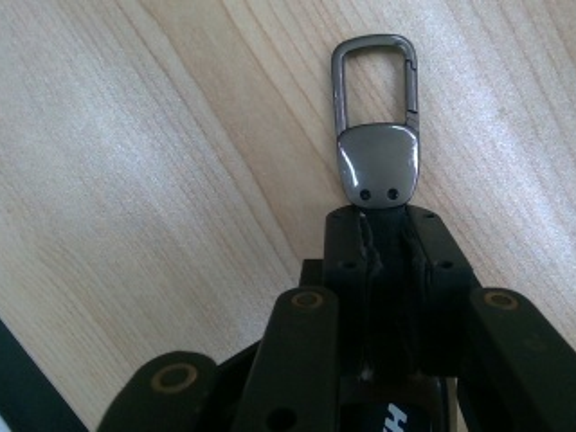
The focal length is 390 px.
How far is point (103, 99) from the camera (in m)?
0.105
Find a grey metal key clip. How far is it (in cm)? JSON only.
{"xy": [377, 146], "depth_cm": 8.3}
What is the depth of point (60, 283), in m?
0.114
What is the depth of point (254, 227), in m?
0.110
